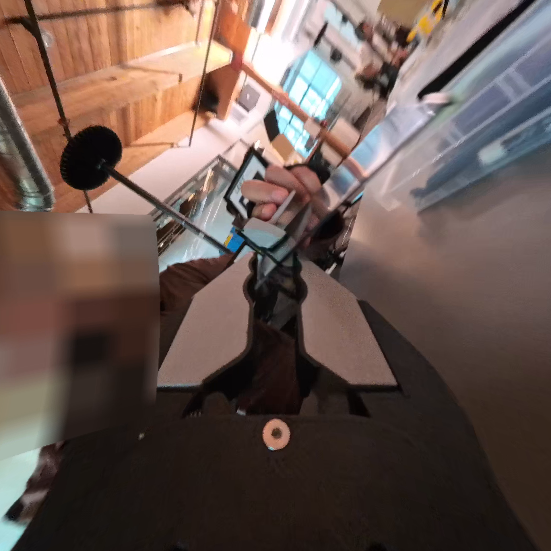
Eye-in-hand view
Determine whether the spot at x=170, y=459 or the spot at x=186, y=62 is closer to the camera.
spot at x=170, y=459
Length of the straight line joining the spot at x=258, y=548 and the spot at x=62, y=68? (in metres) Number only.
3.862
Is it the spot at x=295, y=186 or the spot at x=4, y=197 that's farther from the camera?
spot at x=4, y=197
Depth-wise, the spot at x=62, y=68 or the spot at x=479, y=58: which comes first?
spot at x=479, y=58
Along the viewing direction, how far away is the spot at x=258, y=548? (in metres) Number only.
0.036
